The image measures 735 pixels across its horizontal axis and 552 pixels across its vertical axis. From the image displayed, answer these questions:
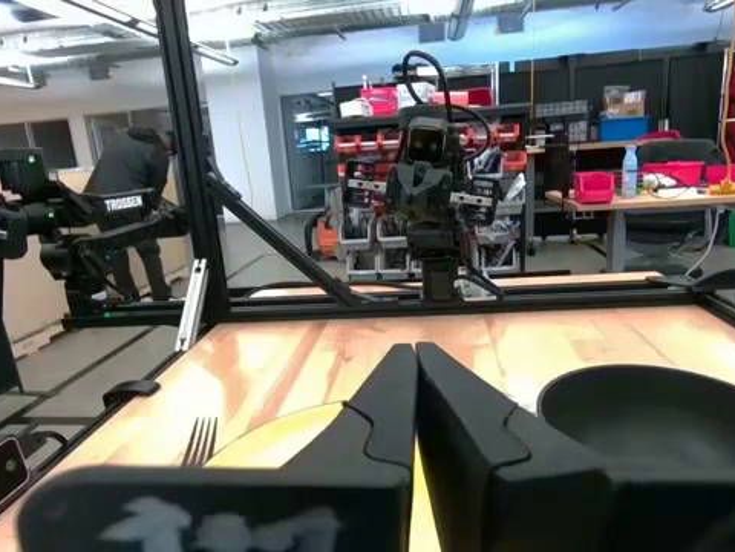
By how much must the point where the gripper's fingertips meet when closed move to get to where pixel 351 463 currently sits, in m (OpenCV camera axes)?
(-0.012, 0.003, -0.052)

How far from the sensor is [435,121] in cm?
60.4

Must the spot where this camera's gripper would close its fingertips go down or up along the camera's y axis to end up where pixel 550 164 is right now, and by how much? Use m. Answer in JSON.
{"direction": "up", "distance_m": 0.616}

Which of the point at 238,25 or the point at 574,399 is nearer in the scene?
the point at 574,399

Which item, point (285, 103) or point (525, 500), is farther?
point (285, 103)

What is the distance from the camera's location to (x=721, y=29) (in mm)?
4115

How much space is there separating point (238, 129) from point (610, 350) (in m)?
5.171

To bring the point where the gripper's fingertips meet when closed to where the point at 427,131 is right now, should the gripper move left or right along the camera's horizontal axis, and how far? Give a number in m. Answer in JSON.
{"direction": "right", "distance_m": 0.064}

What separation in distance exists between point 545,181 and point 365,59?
116.94 inches

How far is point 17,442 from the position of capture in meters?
0.408

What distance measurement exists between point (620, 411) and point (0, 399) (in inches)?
120.77

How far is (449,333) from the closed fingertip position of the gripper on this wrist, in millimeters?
581

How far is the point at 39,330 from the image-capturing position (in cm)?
308.9

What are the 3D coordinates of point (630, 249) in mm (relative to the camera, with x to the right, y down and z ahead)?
(1556, -158, 2925)

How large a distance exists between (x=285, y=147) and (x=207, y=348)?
4830 millimetres

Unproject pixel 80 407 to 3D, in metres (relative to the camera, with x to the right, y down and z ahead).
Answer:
(-1.411, 0.644, 2.403)

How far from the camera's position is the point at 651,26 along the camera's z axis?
13.888 ft

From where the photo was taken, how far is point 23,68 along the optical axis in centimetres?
467.6

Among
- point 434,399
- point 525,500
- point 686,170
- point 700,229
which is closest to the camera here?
point 525,500

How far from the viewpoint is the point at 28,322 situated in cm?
300.2

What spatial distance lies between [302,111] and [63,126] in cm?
233.6

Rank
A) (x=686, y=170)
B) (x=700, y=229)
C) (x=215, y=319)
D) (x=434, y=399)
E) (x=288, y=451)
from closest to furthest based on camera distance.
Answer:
(x=434, y=399), (x=288, y=451), (x=215, y=319), (x=686, y=170), (x=700, y=229)

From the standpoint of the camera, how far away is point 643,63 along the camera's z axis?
387.6 cm

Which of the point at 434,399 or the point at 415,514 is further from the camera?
the point at 415,514

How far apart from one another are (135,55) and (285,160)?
170.6cm

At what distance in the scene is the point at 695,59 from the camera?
362.7 cm

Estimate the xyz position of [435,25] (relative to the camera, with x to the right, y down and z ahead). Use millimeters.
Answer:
(644, -2364, 4667)
